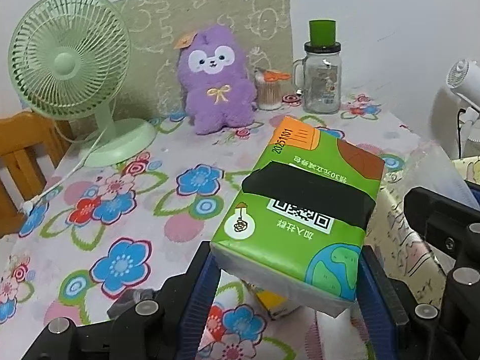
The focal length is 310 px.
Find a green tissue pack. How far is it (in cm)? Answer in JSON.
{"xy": [293, 229], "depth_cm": 10.4}
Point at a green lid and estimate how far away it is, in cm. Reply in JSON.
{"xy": [320, 29], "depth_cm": 54.1}
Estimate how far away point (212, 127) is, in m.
0.577
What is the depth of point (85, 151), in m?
0.525
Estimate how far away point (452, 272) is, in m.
0.065
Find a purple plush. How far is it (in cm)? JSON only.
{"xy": [211, 70], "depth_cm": 55.7}
